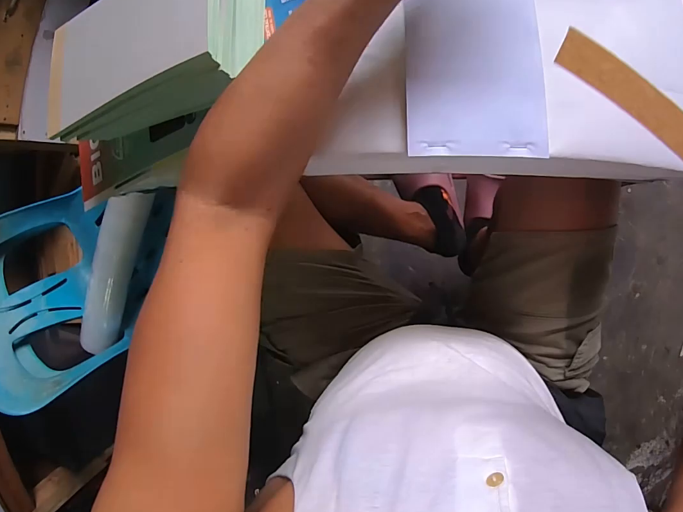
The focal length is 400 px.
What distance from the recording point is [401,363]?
0.380m

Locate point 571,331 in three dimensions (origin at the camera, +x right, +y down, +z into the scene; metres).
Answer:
(0.266, 0.086, 0.397)

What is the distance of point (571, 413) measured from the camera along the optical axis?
385 mm

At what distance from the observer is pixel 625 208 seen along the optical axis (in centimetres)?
90.1

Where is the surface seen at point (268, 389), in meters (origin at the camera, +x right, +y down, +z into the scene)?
(-0.233, 0.399, 1.145)

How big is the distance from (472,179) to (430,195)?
0.102m

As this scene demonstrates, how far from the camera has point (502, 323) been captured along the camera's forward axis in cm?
44.0

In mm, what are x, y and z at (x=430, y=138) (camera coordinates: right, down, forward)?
(63, -87, 276)

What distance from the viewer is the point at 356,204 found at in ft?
1.973

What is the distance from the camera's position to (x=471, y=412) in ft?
0.919

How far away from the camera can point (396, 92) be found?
28.0 centimetres

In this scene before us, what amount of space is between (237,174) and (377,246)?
867 mm

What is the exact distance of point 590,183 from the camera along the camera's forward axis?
13.50 inches

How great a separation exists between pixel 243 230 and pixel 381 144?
128 millimetres

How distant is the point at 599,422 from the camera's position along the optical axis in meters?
0.387
